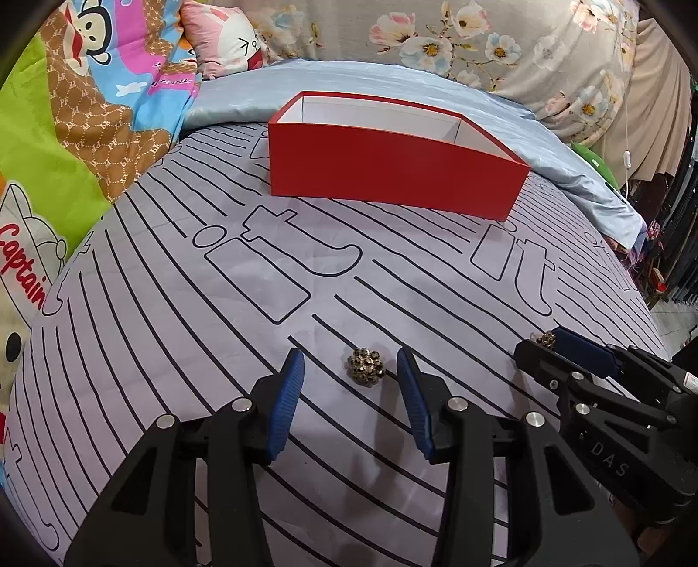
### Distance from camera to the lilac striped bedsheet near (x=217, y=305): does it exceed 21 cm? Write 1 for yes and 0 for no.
0

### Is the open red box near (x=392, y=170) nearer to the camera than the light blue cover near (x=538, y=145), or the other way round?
The open red box.

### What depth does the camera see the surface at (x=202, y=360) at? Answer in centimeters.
11.7 cm.

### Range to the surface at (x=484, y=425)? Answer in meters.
0.064 m.

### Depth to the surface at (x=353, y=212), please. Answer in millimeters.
207 mm.

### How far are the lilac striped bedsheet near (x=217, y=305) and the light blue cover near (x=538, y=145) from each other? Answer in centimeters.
70.0 cm.

